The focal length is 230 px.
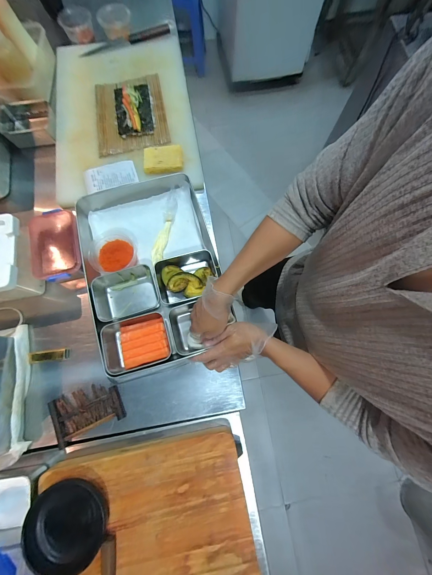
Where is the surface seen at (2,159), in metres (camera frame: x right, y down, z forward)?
(-0.567, -0.340, 0.619)

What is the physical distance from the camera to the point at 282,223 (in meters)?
0.383

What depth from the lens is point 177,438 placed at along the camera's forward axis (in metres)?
0.473

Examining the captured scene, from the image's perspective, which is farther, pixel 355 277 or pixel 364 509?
pixel 364 509

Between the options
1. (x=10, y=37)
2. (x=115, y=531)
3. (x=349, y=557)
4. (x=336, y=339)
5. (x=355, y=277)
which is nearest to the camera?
(x=355, y=277)

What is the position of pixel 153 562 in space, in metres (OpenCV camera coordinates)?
(-0.110, 0.488, 0.412)

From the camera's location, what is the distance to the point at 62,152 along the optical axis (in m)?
0.636

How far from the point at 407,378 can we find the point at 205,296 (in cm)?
30.3

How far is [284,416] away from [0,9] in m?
1.815

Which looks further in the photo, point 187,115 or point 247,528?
point 187,115

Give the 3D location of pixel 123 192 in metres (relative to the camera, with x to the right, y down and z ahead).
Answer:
(-0.235, -0.243, 0.591)

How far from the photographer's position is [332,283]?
1.091ft

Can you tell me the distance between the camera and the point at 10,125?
668 mm

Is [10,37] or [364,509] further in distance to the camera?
[364,509]

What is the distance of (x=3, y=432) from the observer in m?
0.463

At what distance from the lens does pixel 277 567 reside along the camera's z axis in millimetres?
1087

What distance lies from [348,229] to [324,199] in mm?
70

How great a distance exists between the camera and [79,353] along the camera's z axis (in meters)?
0.537

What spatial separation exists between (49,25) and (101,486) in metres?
1.428

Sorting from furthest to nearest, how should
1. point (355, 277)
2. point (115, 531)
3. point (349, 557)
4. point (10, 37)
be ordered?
point (349, 557) > point (10, 37) > point (115, 531) > point (355, 277)

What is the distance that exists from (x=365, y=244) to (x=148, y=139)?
0.667m

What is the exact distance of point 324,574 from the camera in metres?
1.070

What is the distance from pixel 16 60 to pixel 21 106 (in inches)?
4.11
